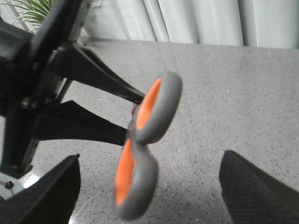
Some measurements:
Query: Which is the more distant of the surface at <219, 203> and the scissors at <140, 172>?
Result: surface at <219, 203>
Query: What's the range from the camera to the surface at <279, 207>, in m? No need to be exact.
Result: 0.07
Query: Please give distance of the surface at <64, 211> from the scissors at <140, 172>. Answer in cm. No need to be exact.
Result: 3
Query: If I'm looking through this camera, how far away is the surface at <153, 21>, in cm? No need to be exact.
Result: 83
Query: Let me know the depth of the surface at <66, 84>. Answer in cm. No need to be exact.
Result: 18
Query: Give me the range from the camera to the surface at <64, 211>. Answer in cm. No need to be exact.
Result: 9
